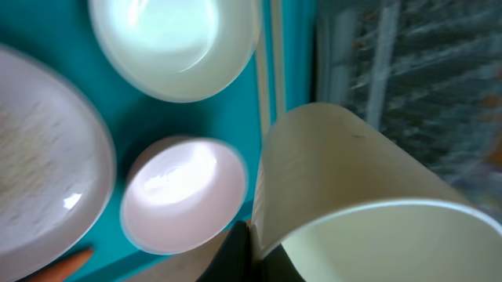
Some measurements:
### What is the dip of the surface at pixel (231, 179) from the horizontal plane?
64 deg

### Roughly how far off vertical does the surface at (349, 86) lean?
6 deg

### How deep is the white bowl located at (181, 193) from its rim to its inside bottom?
4.5 cm

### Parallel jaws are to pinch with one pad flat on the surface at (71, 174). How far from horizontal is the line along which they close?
88 deg

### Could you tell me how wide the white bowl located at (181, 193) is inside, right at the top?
11.0 cm

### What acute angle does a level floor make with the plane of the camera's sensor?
40 deg

